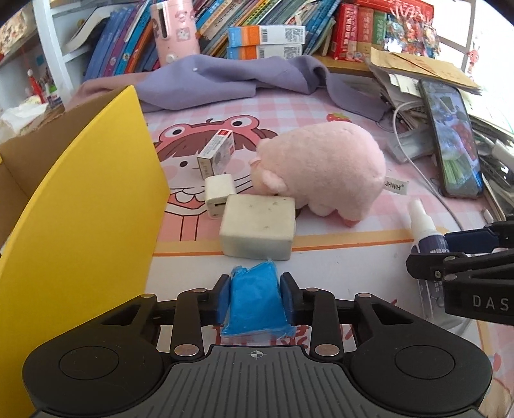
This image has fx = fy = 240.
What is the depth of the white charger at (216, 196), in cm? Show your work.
True size ≈ 2.5 cm
Edges: (205, 198), (235, 193)
Apparent size = √((235 − 205)² + (198 − 193)²) = 30 px
Distance from the camera = focal length × true size / apparent size = 240 × 2.5 / 30 = 20.0 cm
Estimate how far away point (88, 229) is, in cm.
10.6
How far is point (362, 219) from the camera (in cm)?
18.7
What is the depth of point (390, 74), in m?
0.251
